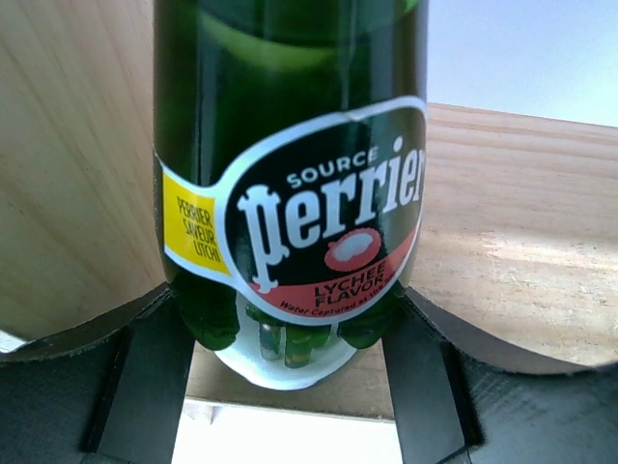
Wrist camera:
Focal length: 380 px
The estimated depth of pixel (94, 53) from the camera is 9 centimeters.
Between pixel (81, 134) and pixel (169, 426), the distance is 8 centimeters.
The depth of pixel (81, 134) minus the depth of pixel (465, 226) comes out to -11 centimeters.
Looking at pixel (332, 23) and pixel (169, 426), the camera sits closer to pixel (332, 23).
